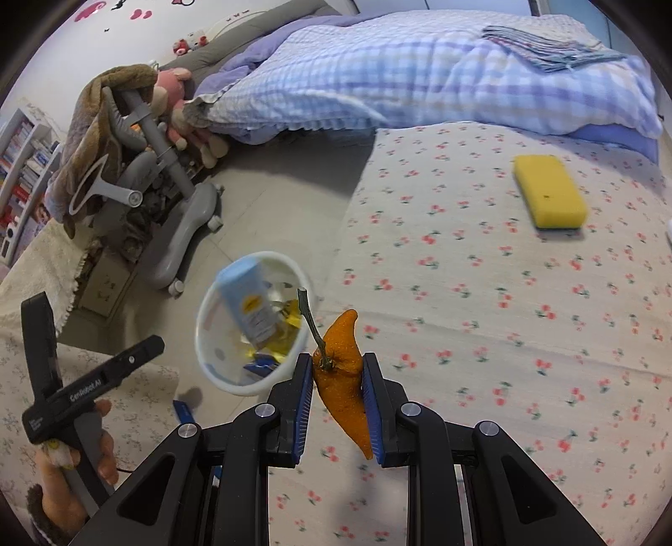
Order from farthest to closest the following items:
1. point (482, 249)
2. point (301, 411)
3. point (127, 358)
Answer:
point (482, 249)
point (127, 358)
point (301, 411)

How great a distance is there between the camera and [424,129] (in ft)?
1.031

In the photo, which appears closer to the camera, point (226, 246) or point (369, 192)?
point (369, 192)

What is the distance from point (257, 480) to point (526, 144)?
0.402m

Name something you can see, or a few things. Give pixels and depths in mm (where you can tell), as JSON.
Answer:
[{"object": "thin green-brown stem", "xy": [310, 317]}, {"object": "blue checked quilt", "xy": [399, 67]}, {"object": "yellow sponge", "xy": [550, 198], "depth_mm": 164}]

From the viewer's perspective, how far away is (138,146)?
650mm

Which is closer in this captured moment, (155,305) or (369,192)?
(369,192)

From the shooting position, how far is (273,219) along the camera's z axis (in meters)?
0.864

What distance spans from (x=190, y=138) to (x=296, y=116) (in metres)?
0.958

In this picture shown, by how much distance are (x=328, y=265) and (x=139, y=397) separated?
0.637 m

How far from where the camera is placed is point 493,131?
257 millimetres

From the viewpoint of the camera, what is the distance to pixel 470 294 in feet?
0.643

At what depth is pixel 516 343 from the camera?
164mm

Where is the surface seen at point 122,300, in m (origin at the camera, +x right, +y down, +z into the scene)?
(-1.377, 0.025, 1.233)

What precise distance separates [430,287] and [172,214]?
4.401 feet

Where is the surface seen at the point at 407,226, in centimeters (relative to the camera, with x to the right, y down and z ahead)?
(7.1, -7.2, 25.3)

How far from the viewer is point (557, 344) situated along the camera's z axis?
0.147 meters

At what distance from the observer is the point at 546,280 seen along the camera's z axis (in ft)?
0.559
